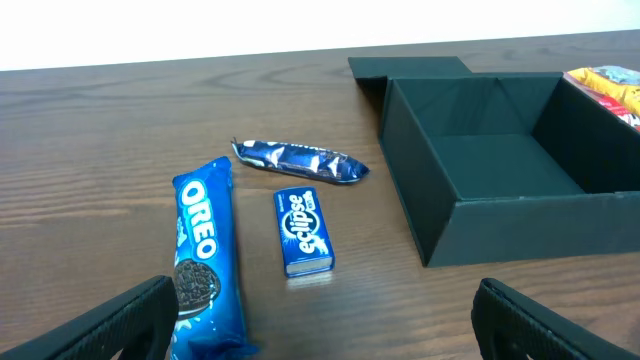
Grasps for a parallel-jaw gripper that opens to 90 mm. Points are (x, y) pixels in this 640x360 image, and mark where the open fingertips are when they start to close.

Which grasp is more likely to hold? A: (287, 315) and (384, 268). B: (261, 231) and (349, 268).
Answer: B

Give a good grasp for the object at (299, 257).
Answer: [[266, 239], [335, 228]]

